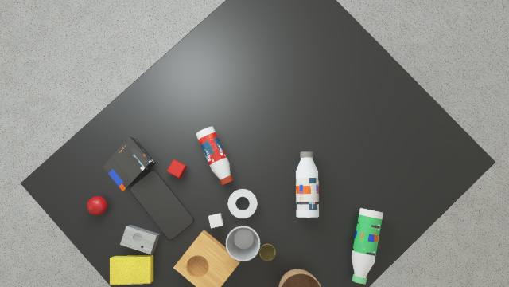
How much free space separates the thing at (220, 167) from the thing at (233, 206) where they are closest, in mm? 24
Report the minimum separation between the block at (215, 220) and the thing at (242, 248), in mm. 28
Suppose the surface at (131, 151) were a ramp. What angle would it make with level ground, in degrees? 29
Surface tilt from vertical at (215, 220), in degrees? 89
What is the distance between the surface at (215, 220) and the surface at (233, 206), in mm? 50
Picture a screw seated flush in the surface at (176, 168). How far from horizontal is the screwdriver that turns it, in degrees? 90
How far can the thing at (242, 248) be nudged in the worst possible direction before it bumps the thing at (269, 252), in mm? 14
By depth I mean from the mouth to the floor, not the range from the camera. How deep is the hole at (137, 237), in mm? 8
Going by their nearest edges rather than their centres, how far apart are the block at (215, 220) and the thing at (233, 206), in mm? 22
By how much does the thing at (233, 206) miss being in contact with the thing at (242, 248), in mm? 20
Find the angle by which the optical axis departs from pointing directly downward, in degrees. 6
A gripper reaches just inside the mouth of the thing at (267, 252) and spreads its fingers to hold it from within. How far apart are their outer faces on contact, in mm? 35
